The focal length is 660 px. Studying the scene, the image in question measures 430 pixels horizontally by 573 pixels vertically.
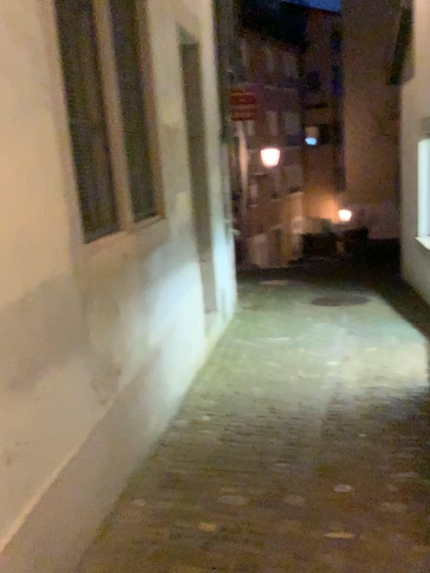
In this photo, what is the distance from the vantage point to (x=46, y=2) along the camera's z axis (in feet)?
8.09

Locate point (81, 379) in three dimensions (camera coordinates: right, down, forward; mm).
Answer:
(-507, 350, 2499)

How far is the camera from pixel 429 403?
3695mm

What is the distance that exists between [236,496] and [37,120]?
1.65 meters

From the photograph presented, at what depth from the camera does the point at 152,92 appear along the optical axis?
4258 mm

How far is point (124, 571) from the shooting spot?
218 centimetres

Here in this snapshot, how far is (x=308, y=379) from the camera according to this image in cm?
442

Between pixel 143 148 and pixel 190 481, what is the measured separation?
6.67ft

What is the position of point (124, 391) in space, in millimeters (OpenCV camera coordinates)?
(-419, 487, 3066)

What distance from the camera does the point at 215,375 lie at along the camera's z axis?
4589mm

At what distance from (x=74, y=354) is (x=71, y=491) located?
1.62 feet

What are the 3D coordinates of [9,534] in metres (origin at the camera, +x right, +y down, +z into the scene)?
(-0.56, 0.68, 1.78)

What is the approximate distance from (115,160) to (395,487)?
77.4 inches

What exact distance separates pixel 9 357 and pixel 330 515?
4.52ft

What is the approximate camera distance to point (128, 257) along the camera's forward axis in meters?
3.33

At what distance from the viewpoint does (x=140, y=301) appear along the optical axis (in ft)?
11.5

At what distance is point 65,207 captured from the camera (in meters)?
2.50
